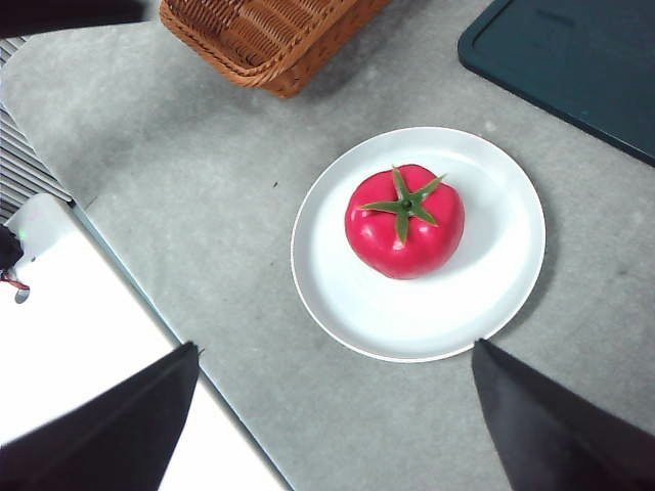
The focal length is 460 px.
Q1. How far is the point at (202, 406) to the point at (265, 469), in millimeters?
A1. I get 72 millimeters.

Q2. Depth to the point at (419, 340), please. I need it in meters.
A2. 0.32 meters or so.

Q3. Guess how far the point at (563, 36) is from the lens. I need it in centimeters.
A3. Its depth is about 37 centimeters.

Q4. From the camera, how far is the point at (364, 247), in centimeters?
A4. About 31 centimeters.

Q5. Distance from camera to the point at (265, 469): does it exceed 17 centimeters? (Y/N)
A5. Y.

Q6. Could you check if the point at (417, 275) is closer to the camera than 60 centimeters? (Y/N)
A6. Y.

